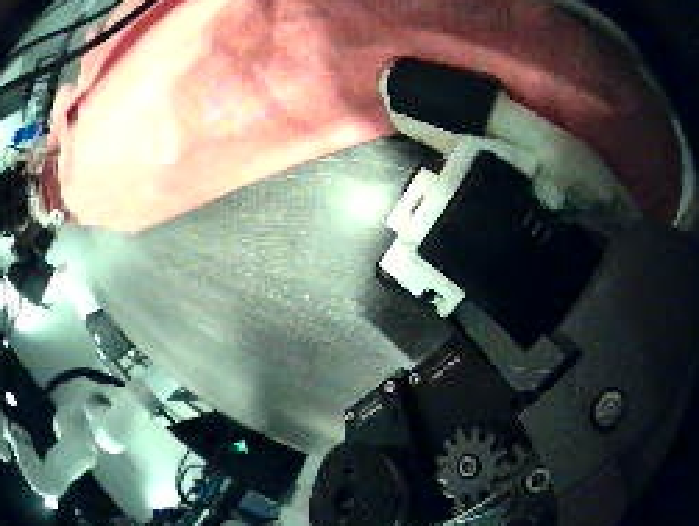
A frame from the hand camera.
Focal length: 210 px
**Question:** What's farther from the viewpoint: the surface at 377,235 or the surface at 335,432?
**Answer:** The surface at 335,432

**Question:** How much further from the lens than the surface at 157,154 is the surface at 226,343?
**Answer:** 7.7 centimetres

**Question:** depth from camera for the surface at 221,210
**Answer:** 9.8 centimetres

**Question:** Given the surface at 335,201 and the surface at 349,121, return the one farther from the camera.
**Answer:** The surface at 335,201

